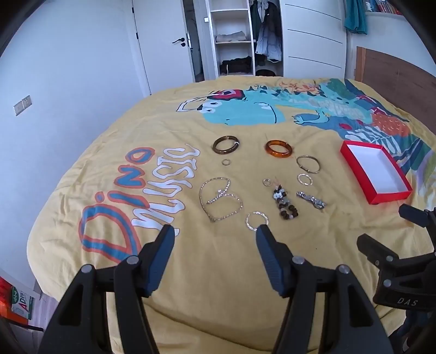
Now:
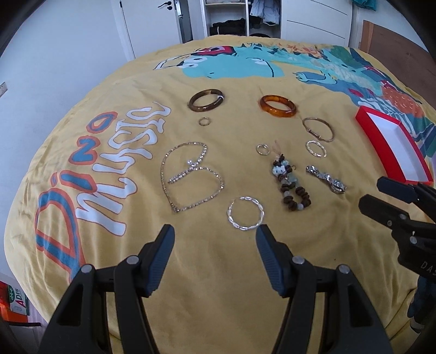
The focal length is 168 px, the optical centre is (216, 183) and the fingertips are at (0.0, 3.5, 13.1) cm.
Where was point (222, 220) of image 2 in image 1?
[242, 226]
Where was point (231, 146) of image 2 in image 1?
[246, 180]
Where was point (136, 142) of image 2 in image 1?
[178, 175]
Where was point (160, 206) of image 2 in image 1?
[202, 218]
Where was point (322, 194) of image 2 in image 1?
[307, 209]
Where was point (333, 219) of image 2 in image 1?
[315, 225]
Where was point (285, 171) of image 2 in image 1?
[282, 195]
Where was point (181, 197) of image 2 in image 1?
[216, 212]
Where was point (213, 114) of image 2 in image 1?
[232, 157]
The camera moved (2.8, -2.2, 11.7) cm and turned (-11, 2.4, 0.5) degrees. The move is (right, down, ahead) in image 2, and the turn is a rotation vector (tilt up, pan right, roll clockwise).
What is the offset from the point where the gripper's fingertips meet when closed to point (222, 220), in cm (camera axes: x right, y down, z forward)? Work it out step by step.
Same point in image 1: (242, 226)
Lens distortion: small
Corrected for the turn = (242, 226) rotated by (11, -2.4, -0.5) degrees = (234, 193)
Parallax in y = 193 − 220 = -27 px
Pixels from centre = 193 − 183 = 10 px
Depth = (focal length × move down − pixels from centre × move ahead) / parallax = (168 × (-2.2) − 10 × 11.7) / (-27) = (-369.6 − 117) / (-27) = -486.6 / (-27) = 18.0 cm
Right of the camera = (x − centre x) × depth / focal length = (222 − 216) × 18.0 / 168 = 0.6 cm
Down from the camera = (y − centre y) × depth / focal length = (220 − 183) × 18.0 / 168 = 4.0 cm
From the fingertips = (right, down, depth) − fingertips = (0.6, 4.0, 18.0) − (0.0, 3.5, 13.1) = (0.6, 0.5, 4.9) cm
Would closing now pinch that exact spot? no
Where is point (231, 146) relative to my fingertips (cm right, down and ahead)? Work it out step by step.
Same point in image 1: (246, 180)
Lens distortion: small
Corrected for the turn = (246, 180) rotated by (11, -2.4, -0.5) degrees = (239, 147)
Parallax in x = 239 − 231 = 8 px, too small to triangulate
Depth by eye ≈ 23.9 cm
Right of the camera ≈ 2.3 cm
Down from the camera ≈ -5.4 cm
From the fingertips = (right, down, depth) − fingertips = (2.3, -5.4, 23.9) − (0.0, 3.5, 13.1) = (2.3, -8.9, 10.8) cm
Would closing now pinch that exact spot? no
